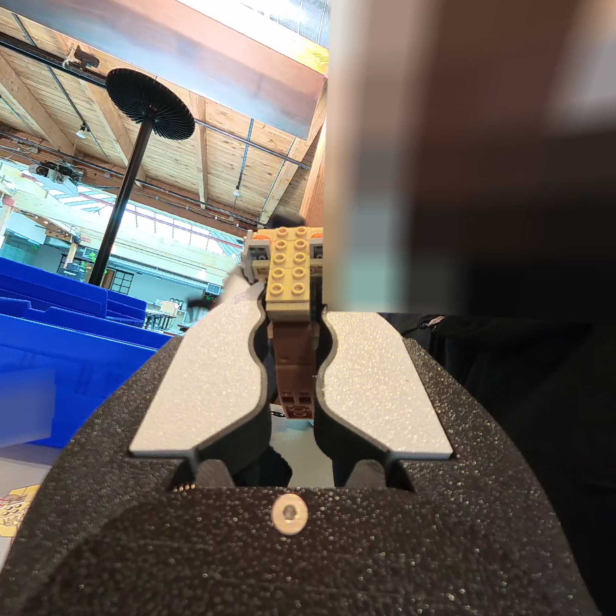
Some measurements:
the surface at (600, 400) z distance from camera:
22.6 centimeters
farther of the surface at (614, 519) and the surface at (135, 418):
the surface at (614, 519)
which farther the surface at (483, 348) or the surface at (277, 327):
the surface at (483, 348)
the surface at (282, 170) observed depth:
420.8 centimeters
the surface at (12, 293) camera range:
54.7 centimeters
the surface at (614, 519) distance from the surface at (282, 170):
454.4 centimeters
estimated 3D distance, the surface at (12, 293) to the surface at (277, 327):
70.9 centimeters
